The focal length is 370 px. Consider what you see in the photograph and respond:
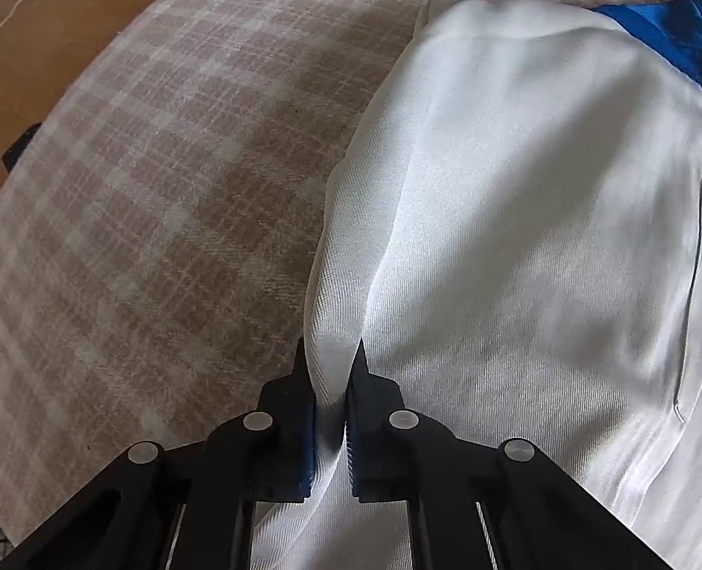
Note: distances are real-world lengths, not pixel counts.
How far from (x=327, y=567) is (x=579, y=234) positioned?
0.510ft

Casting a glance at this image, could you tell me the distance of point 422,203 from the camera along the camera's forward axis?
0.13 meters

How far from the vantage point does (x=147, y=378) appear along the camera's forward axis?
0.14m

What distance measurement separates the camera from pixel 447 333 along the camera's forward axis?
0.12 metres

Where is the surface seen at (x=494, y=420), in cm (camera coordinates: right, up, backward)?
(4.8, -4.6, -11.2)

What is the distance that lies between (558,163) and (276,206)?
0.12 metres

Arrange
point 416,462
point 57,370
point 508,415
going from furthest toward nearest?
point 57,370 > point 508,415 > point 416,462

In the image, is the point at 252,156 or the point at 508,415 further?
the point at 252,156

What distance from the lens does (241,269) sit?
0.14m

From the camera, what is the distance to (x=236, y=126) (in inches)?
6.10

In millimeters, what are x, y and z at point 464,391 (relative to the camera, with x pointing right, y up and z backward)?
(38, -35, -116)

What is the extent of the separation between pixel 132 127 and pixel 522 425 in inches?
8.75

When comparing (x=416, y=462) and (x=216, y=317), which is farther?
(x=216, y=317)

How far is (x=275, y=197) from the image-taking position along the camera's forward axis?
146 millimetres

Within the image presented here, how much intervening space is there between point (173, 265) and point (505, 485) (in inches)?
5.57

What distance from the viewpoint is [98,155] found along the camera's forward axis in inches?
6.23

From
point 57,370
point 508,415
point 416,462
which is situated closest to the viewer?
point 416,462

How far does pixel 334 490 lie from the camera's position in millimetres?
117

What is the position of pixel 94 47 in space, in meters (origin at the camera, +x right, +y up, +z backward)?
(-0.532, 0.484, -0.518)

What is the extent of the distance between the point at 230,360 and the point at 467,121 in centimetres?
13.4

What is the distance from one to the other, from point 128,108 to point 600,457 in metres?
0.27

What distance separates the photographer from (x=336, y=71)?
0.16m

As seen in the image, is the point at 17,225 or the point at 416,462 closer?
the point at 416,462
